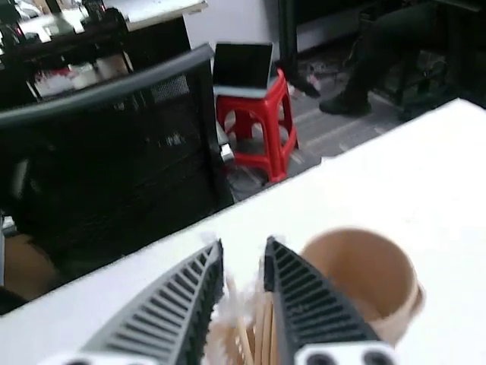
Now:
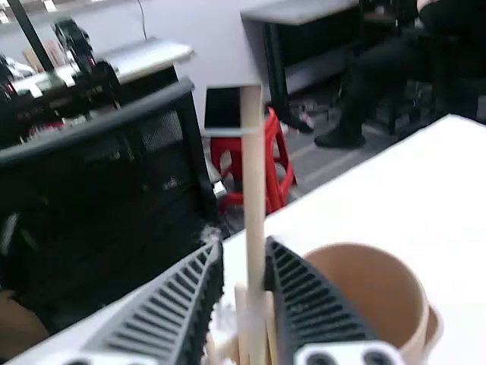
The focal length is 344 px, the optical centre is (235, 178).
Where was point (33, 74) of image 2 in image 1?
[39, 15]
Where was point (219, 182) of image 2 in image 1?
[226, 145]
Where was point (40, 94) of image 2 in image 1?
[48, 39]
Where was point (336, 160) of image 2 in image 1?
[340, 127]
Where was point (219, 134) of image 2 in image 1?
[226, 94]
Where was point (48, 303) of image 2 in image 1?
[60, 249]
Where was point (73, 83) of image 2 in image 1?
[81, 29]
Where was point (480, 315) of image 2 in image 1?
[460, 294]
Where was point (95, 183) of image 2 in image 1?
[109, 141]
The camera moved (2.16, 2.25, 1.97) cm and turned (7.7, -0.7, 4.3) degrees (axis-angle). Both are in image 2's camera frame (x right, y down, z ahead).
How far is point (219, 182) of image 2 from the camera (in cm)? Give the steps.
Match in image 1: (226, 145)
Lens distortion: small
Corrected for the turn = (226, 145) rotated by (-7.7, 0.7, -4.3) degrees = (230, 192)
Disparity in x = 230 - 219 = 11 px
Pixels from centre = 230 - 235 = -5 px
Depth = (focal length · move right - pixels from centre · move ahead) / disparity = (344 · 2.16 - (-5) · 1.97) / 11 = (743.04 - (-9.85)) / 11 = 752.89 / 11 = 68.4 cm
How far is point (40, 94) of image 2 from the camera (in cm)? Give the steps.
Match in image 1: (48, 39)
Lens distortion: small
Corrected for the turn = (48, 39) rotated by (-7.7, 0.7, -4.3) degrees = (53, 104)
Disparity in x = 53 - 40 = 13 px
Pixels from centre = 53 - 235 = -182 px
Depth = (focal length · move right - pixels from centre · move ahead) / disparity = (344 · 2.16 - (-182) · 1.97) / 13 = (743.04 - (-358.54)) / 13 = 1101.58 / 13 = 84.7 cm
